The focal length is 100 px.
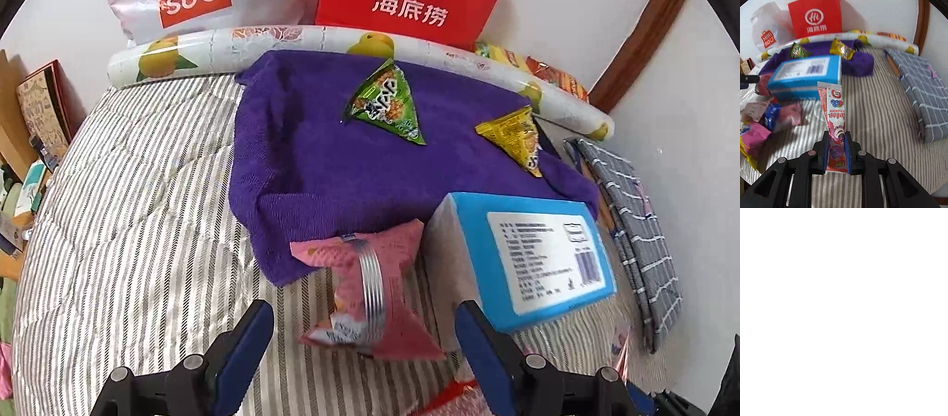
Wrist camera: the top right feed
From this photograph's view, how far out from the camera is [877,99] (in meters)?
0.201

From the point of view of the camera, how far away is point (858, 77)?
24.6 centimetres

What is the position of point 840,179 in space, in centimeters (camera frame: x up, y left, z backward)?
(-11.0, 0.3, -11.4)

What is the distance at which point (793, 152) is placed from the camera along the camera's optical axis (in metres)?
0.134

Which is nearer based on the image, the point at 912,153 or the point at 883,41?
the point at 912,153

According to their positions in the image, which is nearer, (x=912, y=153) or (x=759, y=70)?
(x=912, y=153)

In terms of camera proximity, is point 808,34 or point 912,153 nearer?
point 912,153

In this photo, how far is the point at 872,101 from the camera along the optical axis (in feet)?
0.650

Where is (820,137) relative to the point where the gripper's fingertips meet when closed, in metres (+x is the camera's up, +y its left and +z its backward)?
(-0.012, 0.031, -0.025)

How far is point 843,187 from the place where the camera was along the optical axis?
0.106 m

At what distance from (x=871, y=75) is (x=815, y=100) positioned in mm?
158

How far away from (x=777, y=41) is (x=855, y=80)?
455 millimetres

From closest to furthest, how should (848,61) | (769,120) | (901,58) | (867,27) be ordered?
1. (769,120)
2. (848,61)
3. (901,58)
4. (867,27)

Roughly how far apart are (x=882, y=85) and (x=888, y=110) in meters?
0.072

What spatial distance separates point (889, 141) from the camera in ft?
0.482

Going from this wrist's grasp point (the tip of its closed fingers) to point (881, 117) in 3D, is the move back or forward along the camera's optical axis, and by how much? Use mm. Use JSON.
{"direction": "forward", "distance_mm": 47}

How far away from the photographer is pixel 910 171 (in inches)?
4.34

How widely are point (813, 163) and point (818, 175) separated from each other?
79 mm

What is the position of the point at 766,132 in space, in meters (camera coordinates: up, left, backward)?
(-0.041, 0.115, -0.109)

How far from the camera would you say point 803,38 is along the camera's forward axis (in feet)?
1.113

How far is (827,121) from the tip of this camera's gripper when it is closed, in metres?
0.033

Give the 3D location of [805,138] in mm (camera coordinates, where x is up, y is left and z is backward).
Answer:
(-59, 65, -150)

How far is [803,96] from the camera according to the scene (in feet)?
0.622

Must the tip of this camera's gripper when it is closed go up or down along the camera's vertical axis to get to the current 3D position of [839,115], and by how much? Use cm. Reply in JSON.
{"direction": "up", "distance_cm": 3.0}

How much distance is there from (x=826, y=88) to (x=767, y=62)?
1.111 feet

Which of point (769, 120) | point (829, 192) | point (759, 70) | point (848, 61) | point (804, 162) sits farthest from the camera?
point (759, 70)

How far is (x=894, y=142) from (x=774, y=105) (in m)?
0.211
